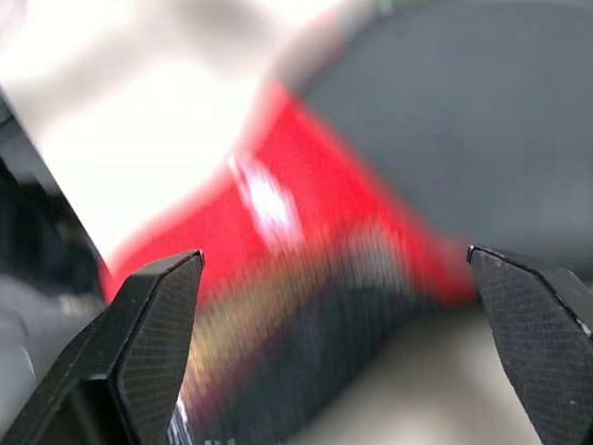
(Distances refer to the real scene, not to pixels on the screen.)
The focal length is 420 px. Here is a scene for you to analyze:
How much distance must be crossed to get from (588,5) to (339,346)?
19.9 cm

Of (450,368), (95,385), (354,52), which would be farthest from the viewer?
(354,52)

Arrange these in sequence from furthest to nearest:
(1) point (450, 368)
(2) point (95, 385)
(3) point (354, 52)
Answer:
(3) point (354, 52) → (1) point (450, 368) → (2) point (95, 385)

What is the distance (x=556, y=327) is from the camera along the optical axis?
0.236 feet

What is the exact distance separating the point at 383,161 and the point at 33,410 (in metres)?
0.17

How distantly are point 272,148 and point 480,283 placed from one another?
0.439ft

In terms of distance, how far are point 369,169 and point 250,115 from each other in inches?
3.03

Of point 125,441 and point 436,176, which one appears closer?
point 125,441

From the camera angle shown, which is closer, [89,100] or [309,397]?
[309,397]

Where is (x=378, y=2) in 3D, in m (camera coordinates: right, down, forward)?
(0.046, -0.124, 0.235)

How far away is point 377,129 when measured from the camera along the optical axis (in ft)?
0.66

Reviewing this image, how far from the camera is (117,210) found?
231 millimetres

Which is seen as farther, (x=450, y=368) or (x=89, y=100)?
(x=89, y=100)

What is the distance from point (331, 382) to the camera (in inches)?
6.21

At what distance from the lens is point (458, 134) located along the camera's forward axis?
19.1 cm

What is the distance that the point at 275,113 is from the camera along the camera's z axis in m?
0.22

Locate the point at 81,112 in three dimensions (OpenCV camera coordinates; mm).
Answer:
(-144, -74, 275)

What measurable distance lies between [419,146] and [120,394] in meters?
0.17

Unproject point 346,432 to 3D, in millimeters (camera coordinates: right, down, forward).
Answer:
(18, 76, 149)

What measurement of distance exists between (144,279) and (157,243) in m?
0.13

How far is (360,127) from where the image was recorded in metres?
0.20

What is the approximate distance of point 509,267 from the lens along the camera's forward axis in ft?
0.29

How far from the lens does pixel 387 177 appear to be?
0.624 ft
